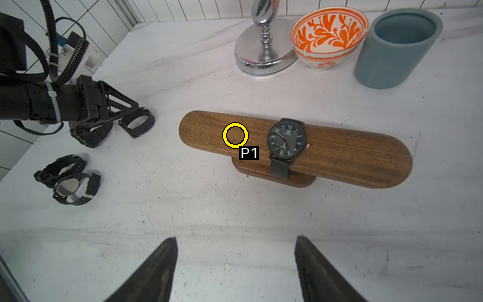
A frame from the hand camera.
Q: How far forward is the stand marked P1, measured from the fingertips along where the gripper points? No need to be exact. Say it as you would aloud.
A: One hundred sixty-three millimetres.
